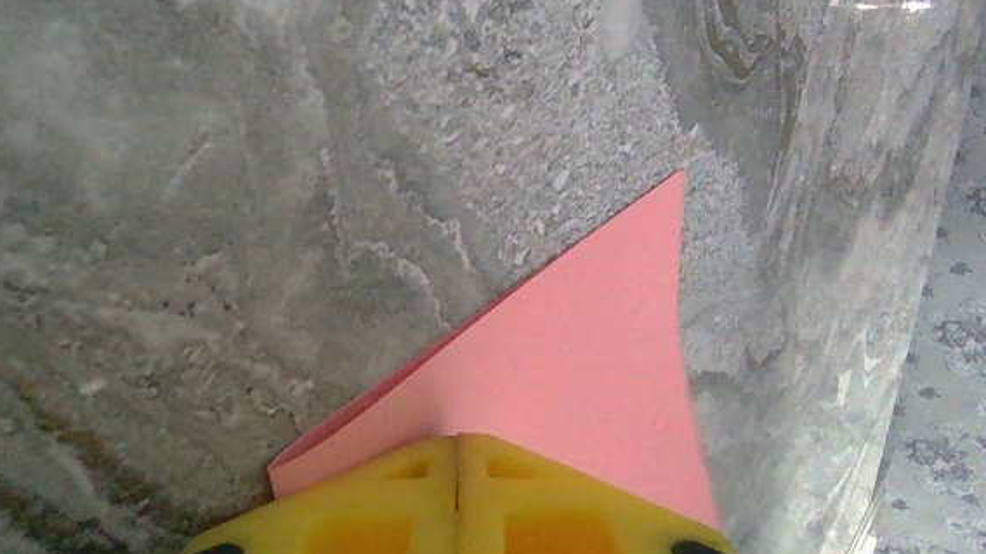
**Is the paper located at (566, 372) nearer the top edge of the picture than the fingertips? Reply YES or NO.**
YES

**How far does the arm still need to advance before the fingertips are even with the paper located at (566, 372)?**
Around 1.0 inches

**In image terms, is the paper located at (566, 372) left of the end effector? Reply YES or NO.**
NO

